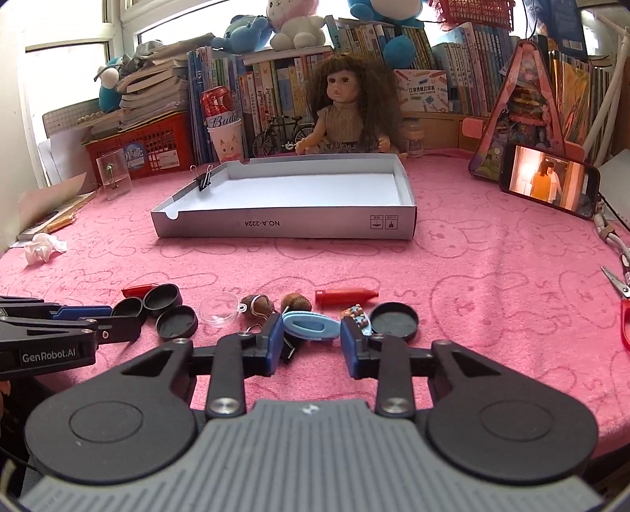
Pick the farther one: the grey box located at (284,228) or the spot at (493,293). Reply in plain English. In terms of distance to the camera, between the grey box located at (284,228) and the spot at (493,293) the larger belongs to the grey box located at (284,228).
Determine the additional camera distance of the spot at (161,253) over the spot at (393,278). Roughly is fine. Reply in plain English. From the viewpoint, the spot at (161,253) is farther than the spot at (393,278) by approximately 7 centimetres.
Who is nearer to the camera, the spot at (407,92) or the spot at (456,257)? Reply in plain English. Looking at the spot at (407,92) and the spot at (456,257), the camera sits closer to the spot at (456,257).
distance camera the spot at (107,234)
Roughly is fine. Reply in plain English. The camera sees the spot at (107,234) at a depth of 37 centimetres.
